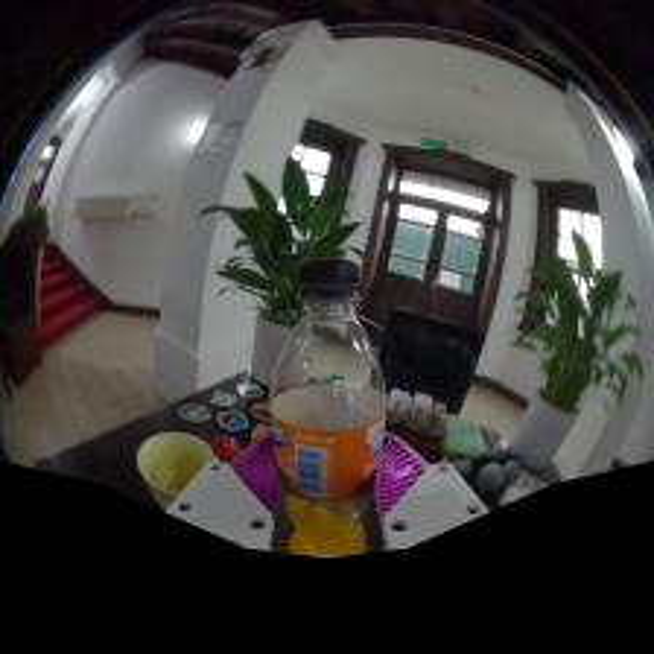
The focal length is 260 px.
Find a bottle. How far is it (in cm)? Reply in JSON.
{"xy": [328, 392], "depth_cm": 9.3}
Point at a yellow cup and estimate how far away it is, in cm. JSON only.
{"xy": [167, 462], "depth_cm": 21.2}
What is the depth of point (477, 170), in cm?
250.1
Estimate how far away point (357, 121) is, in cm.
281.6
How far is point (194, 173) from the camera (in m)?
1.080
